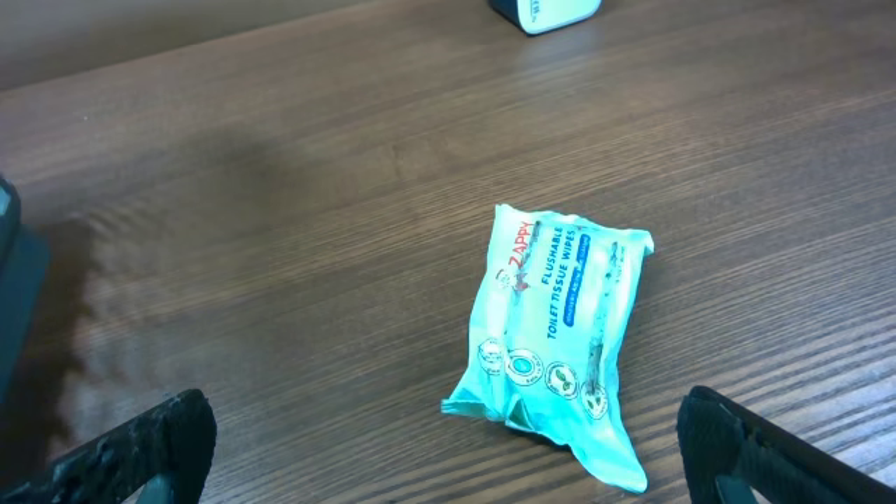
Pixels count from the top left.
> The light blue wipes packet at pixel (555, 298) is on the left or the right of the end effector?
right
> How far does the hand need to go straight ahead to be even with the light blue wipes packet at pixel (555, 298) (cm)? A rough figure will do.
roughly 9cm
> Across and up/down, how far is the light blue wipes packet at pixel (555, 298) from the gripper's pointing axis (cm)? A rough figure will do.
right: 4cm / down: 3cm
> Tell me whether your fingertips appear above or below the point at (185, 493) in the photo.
above
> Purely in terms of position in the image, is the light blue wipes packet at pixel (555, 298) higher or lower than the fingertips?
higher
